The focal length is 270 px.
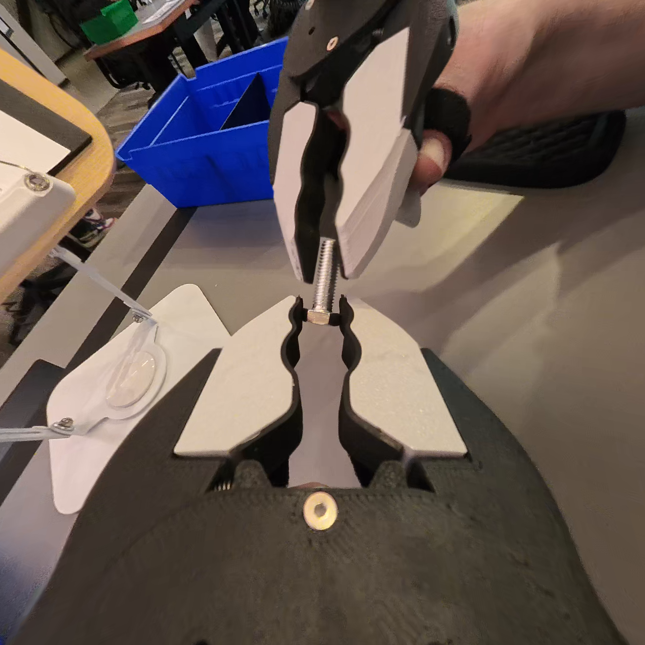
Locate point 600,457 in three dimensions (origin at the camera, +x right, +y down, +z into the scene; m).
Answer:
(0.170, 0.082, 0.165)

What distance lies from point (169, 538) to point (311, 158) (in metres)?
0.145

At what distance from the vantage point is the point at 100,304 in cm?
39.5

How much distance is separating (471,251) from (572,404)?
14.5cm

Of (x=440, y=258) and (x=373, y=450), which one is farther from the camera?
(x=440, y=258)

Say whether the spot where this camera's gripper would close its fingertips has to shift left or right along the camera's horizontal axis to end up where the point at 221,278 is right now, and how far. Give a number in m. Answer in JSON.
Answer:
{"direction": "left", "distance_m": 0.128}

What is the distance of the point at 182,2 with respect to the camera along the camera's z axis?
1.580 metres

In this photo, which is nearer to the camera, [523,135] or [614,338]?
[614,338]

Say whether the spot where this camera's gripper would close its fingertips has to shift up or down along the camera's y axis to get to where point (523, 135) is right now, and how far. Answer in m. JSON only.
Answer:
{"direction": "up", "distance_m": 0.179}

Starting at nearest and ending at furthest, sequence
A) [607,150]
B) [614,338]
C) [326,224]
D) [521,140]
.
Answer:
1. [326,224]
2. [614,338]
3. [607,150]
4. [521,140]

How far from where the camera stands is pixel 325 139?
131mm

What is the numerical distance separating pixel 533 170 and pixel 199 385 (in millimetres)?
339

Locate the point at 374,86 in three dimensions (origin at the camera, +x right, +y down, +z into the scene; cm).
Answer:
(2.0, -9.2, 10.6)

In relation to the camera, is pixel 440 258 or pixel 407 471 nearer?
pixel 407 471

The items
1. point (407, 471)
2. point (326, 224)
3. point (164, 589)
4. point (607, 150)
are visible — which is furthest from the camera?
point (607, 150)

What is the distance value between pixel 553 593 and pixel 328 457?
0.183 meters

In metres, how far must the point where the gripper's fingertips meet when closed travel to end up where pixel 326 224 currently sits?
0.046

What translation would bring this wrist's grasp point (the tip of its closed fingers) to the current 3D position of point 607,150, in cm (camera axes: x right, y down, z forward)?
(25.5, -14.3, 9.9)

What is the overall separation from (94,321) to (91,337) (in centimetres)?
2.6

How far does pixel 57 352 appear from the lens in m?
0.373

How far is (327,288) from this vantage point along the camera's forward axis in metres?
0.118

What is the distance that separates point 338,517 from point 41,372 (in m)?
0.497

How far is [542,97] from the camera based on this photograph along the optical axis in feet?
0.570

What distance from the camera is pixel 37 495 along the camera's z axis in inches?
10.83

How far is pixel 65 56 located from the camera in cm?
448.6

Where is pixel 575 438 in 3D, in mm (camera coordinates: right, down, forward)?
(161, 74, 173)

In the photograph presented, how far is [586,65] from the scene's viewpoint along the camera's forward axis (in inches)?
6.45
